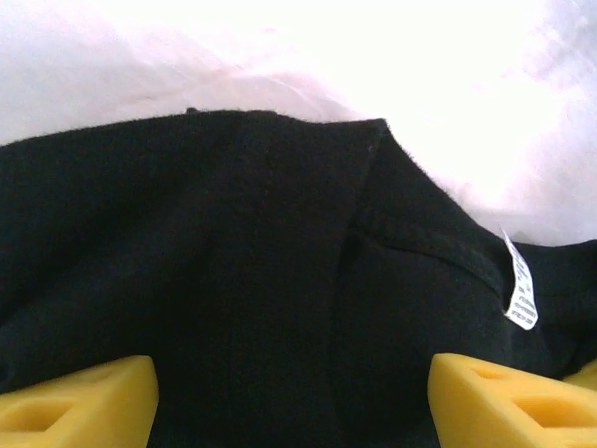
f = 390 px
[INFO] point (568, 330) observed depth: 0.16 m.
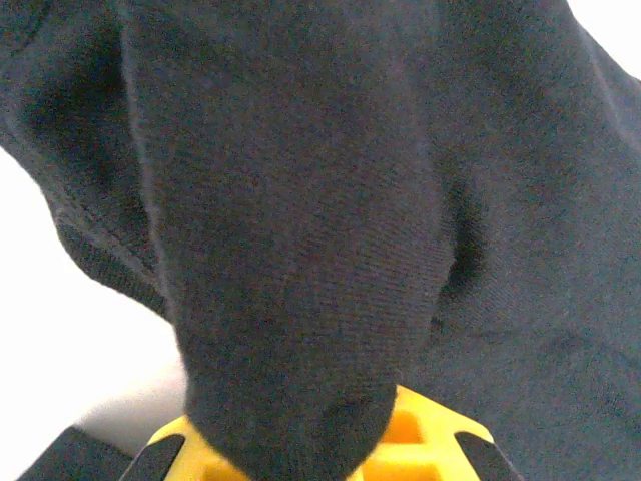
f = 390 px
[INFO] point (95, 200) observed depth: 0.08 m.
